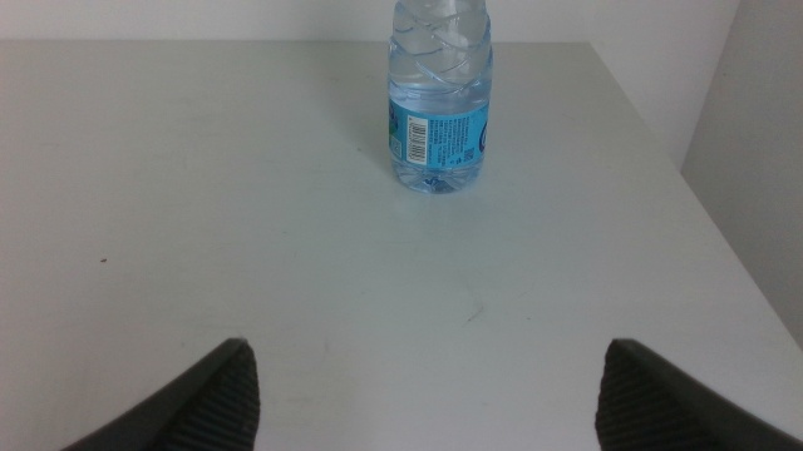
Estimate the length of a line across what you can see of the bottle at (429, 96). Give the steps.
True span ≈ 6.0 cm
Opposite edges: (389, 96), (488, 96)
Span in the image = 488 − 389 = 99 px
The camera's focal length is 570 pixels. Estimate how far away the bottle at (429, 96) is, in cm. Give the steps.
Distance = focal length × true span / span in the image = 570 × 6.0 / 99 = 34.5 cm
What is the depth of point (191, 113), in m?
0.467
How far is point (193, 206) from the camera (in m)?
0.364
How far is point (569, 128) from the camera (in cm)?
44.2
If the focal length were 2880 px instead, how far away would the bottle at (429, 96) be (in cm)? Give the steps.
Distance = focal length × true span / span in the image = 2880 × 6.0 / 99 = 174.5 cm
